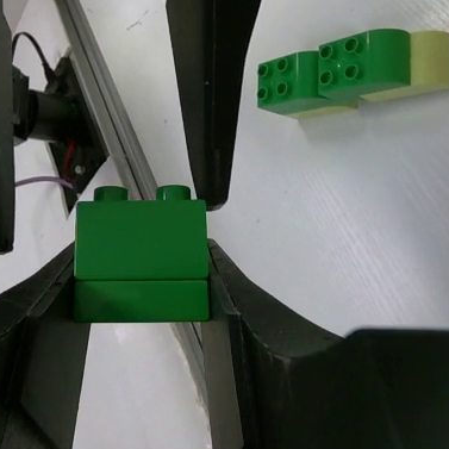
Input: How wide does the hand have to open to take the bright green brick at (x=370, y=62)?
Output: 34 millimeters
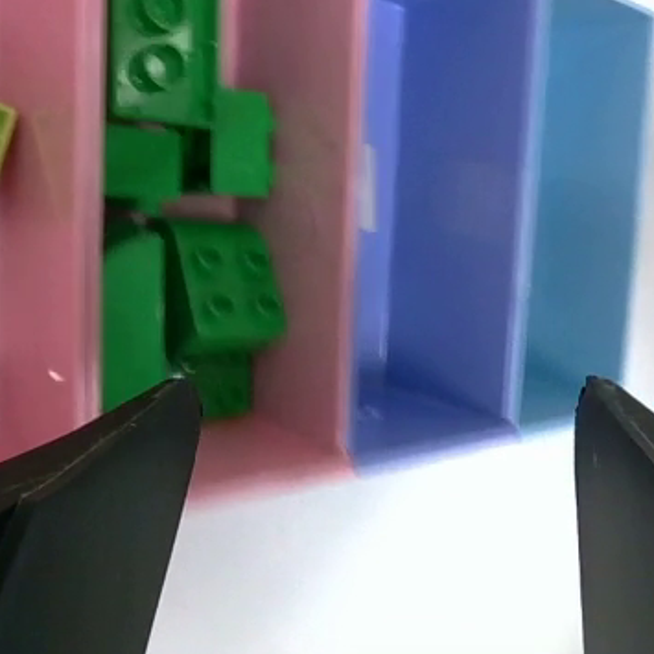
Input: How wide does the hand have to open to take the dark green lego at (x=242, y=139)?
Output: 19 millimeters
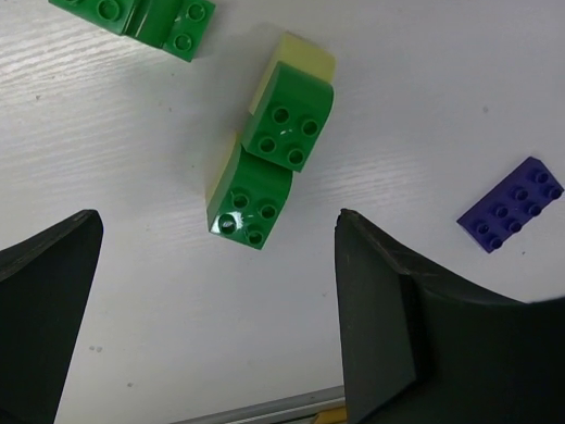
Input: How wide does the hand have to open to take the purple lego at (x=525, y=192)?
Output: 31 millimeters
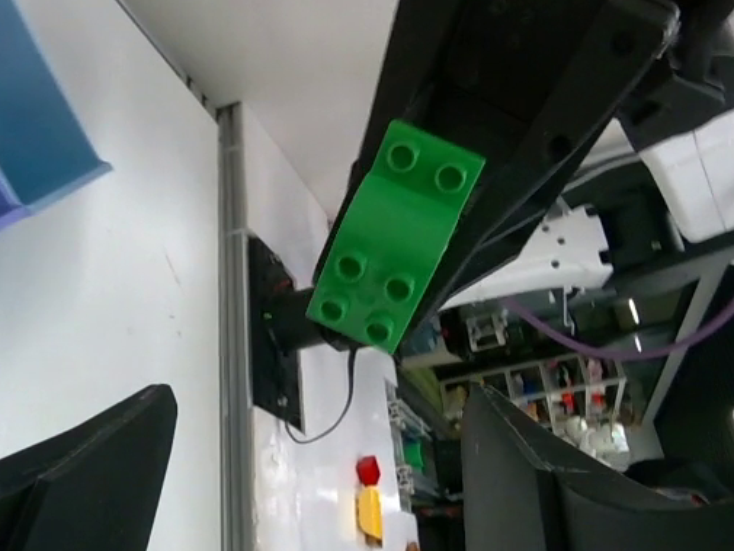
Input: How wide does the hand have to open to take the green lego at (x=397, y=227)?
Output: 31 millimeters
